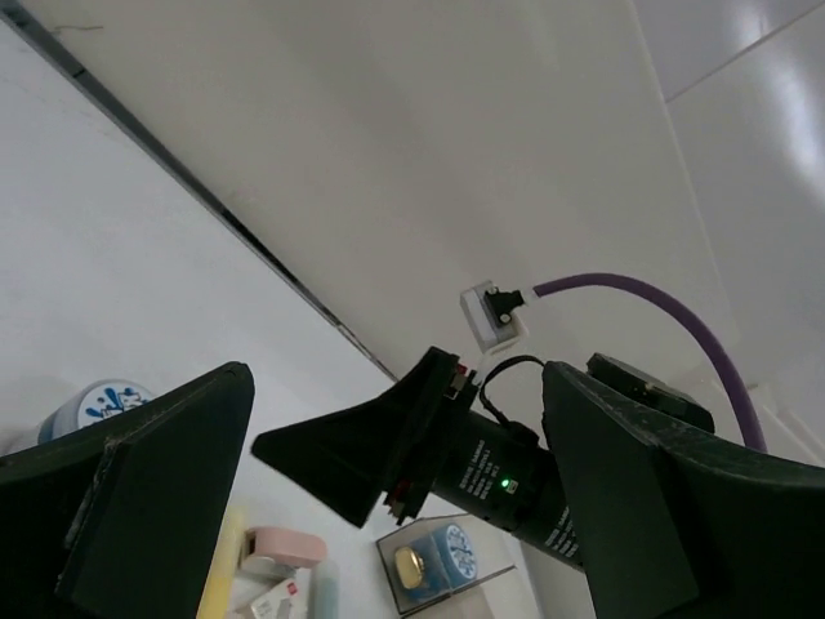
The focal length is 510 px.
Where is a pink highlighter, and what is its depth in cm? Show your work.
Position in the image: (273, 553)
Edge pixels: (241, 553), (326, 553)
Apparent size = 326 − 241 = 85 px
Physical size ≈ 6.7 cm
Depth = focal length × physical size ÷ apparent size = 510 × 6.7 ÷ 85 = 40.2 cm
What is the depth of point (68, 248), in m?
0.416
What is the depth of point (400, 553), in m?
0.533
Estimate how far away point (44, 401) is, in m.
0.328
